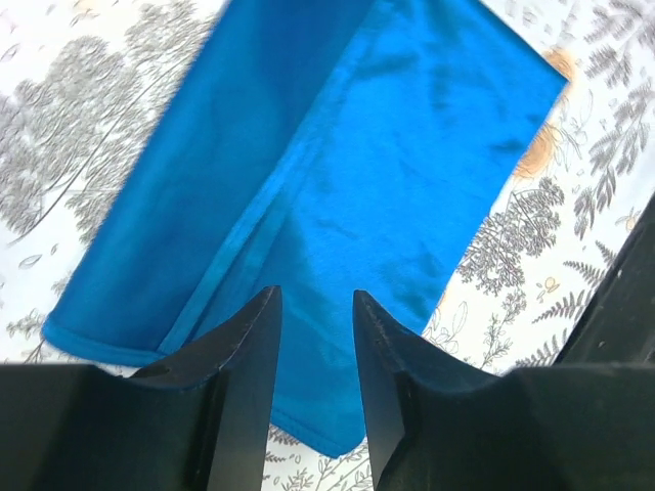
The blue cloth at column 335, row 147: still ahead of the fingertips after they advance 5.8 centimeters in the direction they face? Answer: Yes
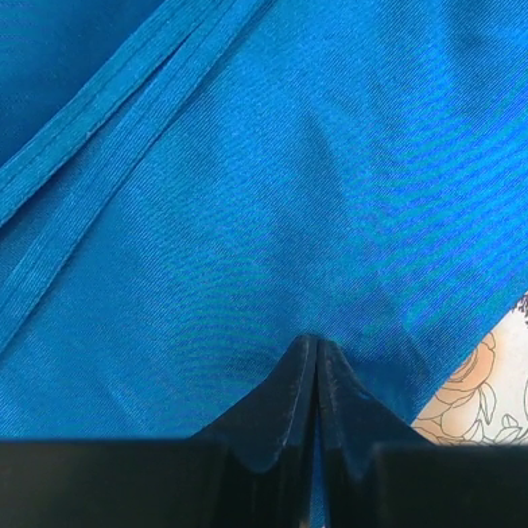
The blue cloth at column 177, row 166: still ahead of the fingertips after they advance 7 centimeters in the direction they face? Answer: No
